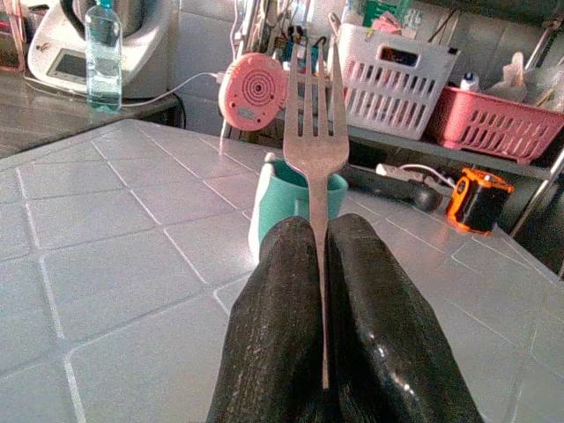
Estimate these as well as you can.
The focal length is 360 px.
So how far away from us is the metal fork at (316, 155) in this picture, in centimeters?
The camera is 12.7 centimeters from the metal fork at (316, 155).
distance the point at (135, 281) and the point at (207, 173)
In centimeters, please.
Estimated: 29.9 centimeters.
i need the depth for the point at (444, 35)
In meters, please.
Around 1.025 meters.
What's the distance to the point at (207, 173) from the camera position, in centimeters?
56.2 centimeters or so.
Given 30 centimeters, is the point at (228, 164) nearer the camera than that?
nope
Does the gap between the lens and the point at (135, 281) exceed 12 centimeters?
yep
